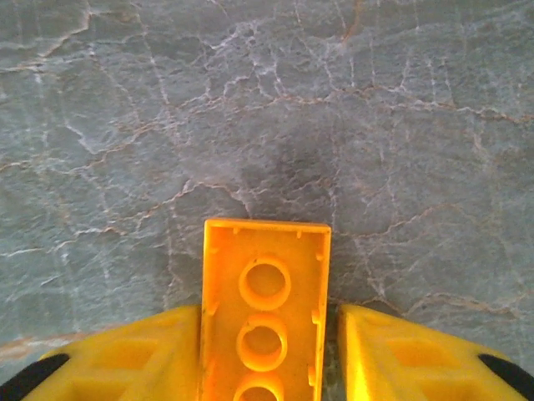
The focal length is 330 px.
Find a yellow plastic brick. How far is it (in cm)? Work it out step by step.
Location: (265, 267)
Edges: (202, 309), (324, 313)
Size in the image = sqrt((324 - 202)**2 + (313 - 309)**2) = 122 px
Real size ~ 3.2 cm
Distance from the camera = focal length * real size / size in the image = 330 * 3.2 / 122 = 8.7 cm
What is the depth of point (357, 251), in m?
0.094
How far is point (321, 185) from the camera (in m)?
0.094
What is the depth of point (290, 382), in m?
0.087
